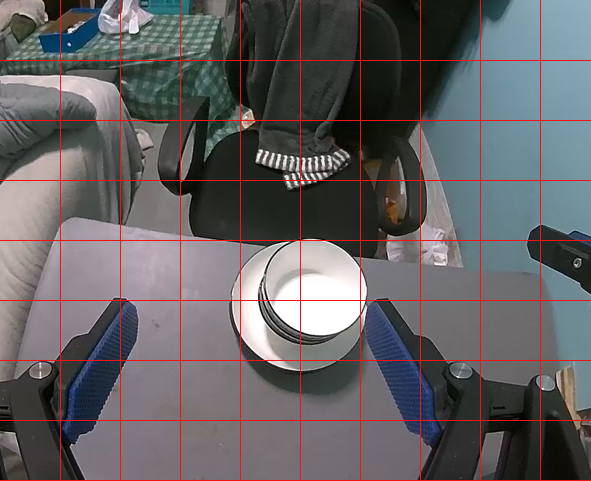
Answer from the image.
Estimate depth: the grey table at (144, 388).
14.1 inches

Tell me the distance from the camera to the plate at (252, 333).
14.9 inches

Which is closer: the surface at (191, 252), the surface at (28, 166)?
the surface at (191, 252)

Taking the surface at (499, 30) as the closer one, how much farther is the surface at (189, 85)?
25.8 inches

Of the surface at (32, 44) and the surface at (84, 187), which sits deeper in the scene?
the surface at (32, 44)

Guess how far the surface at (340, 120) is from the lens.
34.6 inches

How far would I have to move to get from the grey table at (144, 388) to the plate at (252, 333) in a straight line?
6.2 inches

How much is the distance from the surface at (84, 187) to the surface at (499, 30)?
52.7 inches

